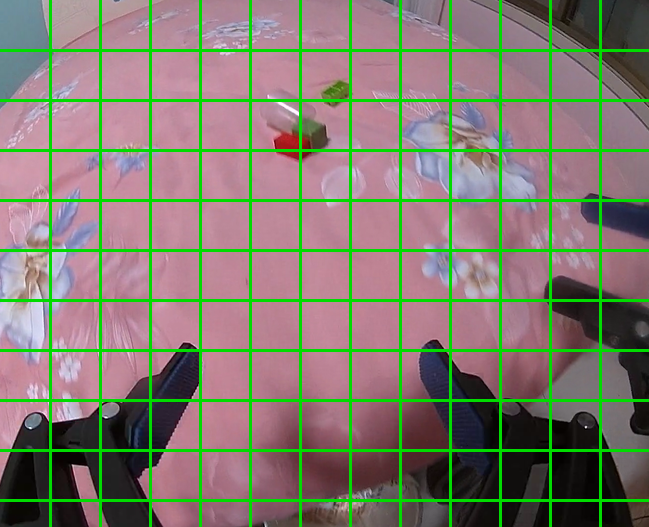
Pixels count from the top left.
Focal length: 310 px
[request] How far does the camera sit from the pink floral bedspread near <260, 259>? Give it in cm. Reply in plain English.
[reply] About 26.4 centimetres from the camera.
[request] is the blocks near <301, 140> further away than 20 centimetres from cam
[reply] yes
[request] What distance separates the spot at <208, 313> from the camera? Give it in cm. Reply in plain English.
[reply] Close to 23.4 centimetres.
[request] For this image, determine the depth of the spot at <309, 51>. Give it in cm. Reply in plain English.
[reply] It's roughly 51.4 centimetres from the lens.
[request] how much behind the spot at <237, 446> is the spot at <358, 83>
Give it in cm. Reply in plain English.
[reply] Roughly 25.3 centimetres farther from the camera.
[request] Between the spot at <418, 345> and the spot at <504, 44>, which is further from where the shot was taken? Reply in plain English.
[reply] I think the spot at <504, 44>.
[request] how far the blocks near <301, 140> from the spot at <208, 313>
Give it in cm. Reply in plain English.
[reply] It's about 21.8 centimetres.
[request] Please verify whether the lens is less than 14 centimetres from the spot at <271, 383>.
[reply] no
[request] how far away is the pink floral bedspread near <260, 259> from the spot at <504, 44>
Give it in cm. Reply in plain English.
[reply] They're about 170.4 centimetres apart.
